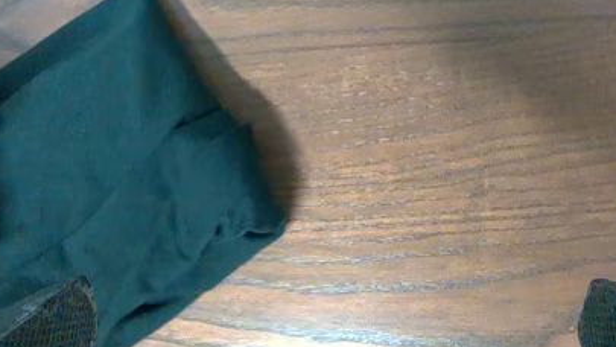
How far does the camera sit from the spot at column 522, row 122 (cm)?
27.4

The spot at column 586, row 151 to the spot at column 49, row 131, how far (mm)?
339

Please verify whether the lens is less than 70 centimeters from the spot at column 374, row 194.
Yes.

